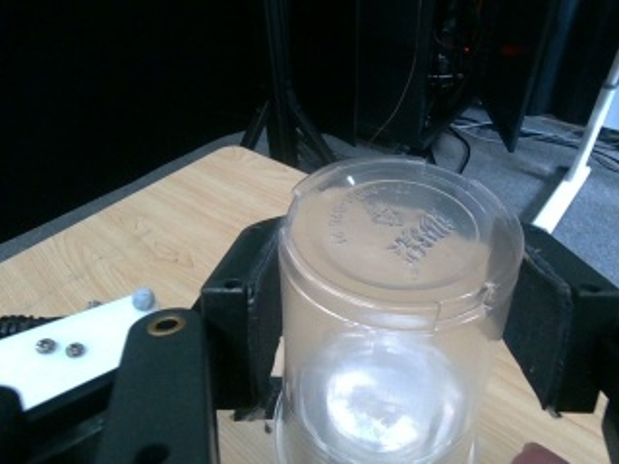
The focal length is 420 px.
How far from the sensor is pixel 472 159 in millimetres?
1714

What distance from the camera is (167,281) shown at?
16.40 inches

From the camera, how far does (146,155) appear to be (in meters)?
1.344

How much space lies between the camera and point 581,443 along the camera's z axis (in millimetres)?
270

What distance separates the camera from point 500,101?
164.1 centimetres

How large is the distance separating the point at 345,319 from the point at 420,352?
16 millimetres

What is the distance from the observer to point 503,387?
30.6cm

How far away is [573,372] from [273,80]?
150.4 cm

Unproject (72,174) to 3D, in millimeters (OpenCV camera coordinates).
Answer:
(-648, -157, 1215)

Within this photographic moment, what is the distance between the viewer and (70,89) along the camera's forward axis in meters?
1.121

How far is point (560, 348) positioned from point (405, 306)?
2.9cm

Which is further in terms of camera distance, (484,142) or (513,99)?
(484,142)

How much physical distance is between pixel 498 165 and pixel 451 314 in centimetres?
178.9

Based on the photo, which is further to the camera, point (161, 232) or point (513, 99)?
point (513, 99)

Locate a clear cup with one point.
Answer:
(399, 240)

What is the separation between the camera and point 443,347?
7.6 cm

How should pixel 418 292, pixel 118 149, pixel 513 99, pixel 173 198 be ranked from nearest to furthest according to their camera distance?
pixel 418 292, pixel 173 198, pixel 118 149, pixel 513 99

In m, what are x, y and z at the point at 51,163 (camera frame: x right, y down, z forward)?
(-0.675, -0.181, 1.165)
